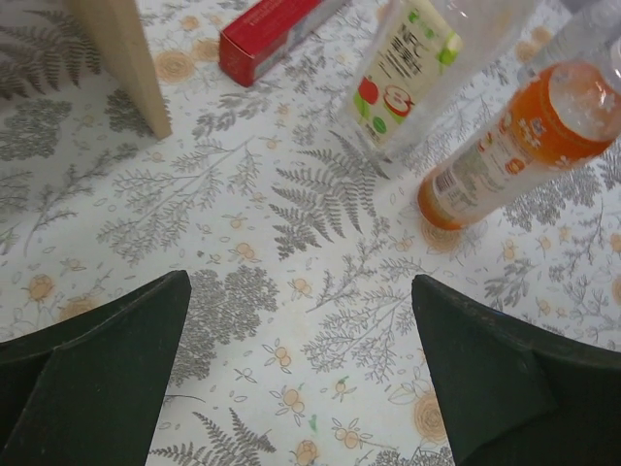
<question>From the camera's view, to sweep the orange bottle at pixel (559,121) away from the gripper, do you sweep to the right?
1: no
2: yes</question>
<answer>2</answer>
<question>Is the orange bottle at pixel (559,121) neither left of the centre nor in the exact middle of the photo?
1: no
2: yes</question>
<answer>2</answer>
